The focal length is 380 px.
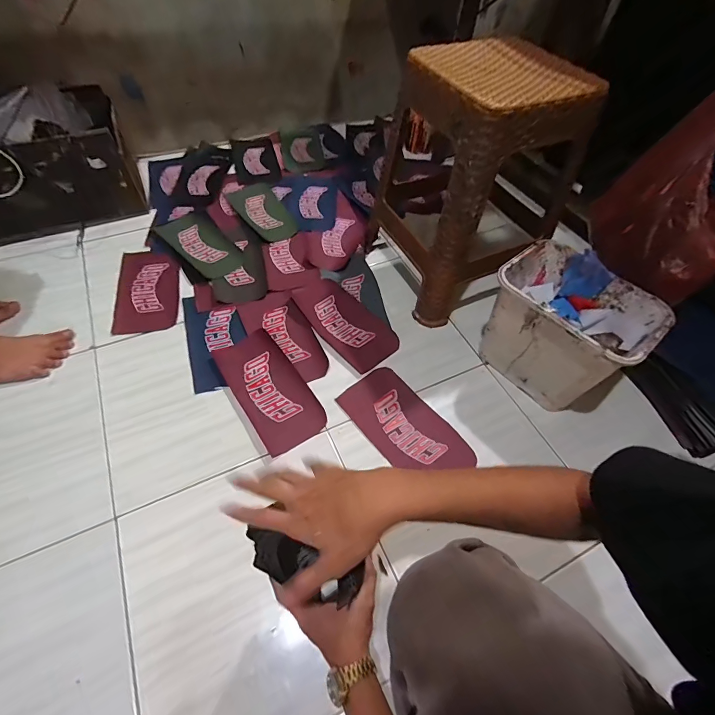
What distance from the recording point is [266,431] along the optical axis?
756mm

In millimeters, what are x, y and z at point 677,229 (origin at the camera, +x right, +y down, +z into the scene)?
(541, -217, 641)

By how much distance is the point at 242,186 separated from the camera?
4.102 feet

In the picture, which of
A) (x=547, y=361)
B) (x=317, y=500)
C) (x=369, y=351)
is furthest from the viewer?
(x=369, y=351)

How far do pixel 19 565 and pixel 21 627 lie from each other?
103mm

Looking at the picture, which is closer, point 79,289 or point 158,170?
point 79,289

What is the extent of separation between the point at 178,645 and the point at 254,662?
12.3 cm

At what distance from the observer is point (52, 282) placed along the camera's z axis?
0.969 metres

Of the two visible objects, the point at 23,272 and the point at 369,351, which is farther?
the point at 23,272

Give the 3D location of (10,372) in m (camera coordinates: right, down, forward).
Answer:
(-0.708, 0.031, 0.773)

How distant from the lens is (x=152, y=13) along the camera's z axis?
1.060m

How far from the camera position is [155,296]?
95.2cm

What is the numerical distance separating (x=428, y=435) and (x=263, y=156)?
3.804 ft

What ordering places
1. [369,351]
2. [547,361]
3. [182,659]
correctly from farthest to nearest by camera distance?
1. [369,351]
2. [547,361]
3. [182,659]

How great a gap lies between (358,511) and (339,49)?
1603mm

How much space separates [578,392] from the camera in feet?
2.347

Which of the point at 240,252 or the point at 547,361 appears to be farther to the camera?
the point at 240,252

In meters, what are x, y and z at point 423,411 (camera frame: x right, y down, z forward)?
(0.139, 0.115, 0.802)

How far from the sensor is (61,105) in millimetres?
1062

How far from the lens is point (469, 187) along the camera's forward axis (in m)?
0.687

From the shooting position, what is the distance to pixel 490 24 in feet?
5.224

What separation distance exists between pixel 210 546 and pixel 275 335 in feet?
1.494

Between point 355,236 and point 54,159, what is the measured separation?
0.778 m
